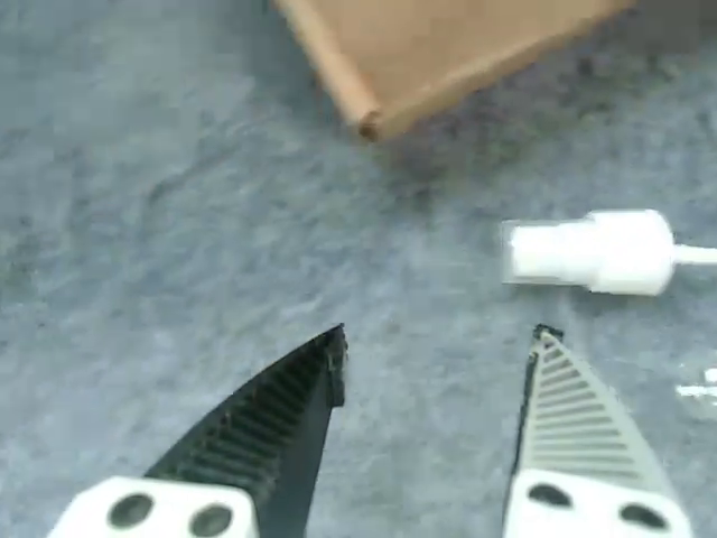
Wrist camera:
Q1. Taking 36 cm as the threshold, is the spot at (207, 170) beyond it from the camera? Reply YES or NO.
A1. NO

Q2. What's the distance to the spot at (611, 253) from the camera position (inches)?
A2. It's 5.4 in away.

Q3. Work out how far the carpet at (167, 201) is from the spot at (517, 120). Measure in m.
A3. Just about 0.108 m.

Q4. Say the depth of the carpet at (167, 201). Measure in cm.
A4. I'd say 15.7 cm.

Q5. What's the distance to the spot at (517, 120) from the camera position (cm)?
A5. The depth is 14.7 cm.

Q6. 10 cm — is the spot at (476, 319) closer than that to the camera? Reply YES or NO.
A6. NO

